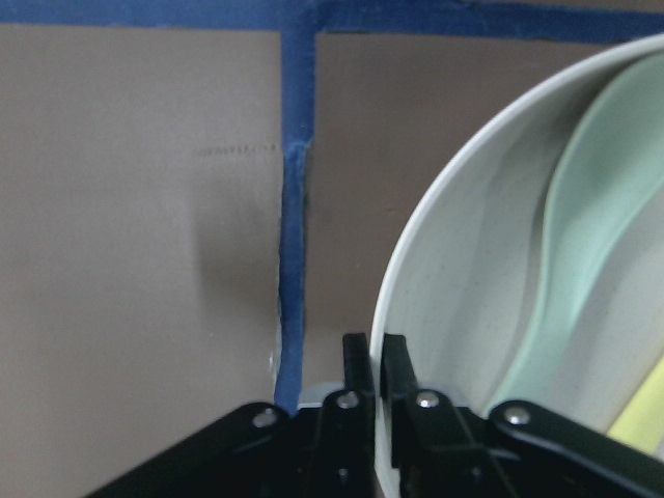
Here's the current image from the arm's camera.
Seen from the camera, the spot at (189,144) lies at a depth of 14.8 cm.
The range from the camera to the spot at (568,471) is 9.1 cm.
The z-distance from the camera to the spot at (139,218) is 15.4 cm.
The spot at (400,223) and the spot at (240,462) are 9.3 cm apart.
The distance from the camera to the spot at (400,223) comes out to 16.3 cm.
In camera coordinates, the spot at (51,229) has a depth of 15.2 cm.
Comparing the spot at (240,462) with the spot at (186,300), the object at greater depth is the spot at (186,300).
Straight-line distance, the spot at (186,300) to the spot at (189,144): 5.2 cm.
